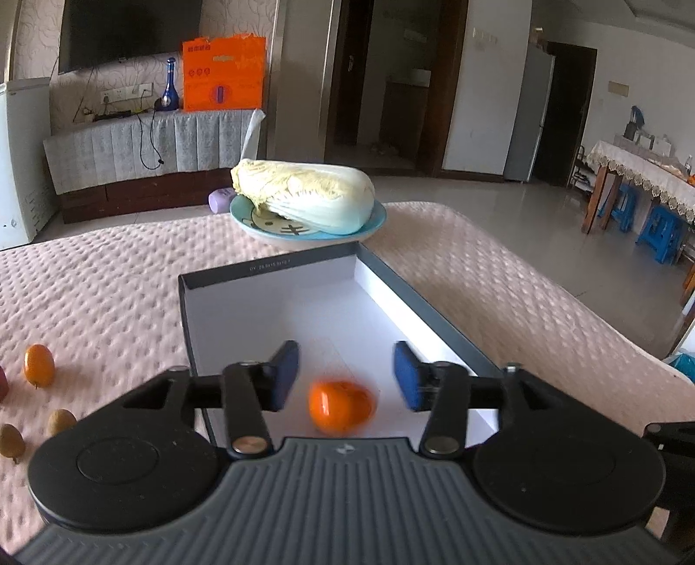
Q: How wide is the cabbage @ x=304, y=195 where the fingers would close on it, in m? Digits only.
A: 0.075
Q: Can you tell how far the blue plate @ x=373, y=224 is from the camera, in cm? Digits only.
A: 40.5
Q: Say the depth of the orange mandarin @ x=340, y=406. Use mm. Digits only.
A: 166
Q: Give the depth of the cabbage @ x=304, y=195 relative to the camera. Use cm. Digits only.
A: 37.8
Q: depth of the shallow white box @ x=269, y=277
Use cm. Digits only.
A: 28.5
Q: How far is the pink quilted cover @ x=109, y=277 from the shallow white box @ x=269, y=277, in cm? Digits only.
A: 19.4
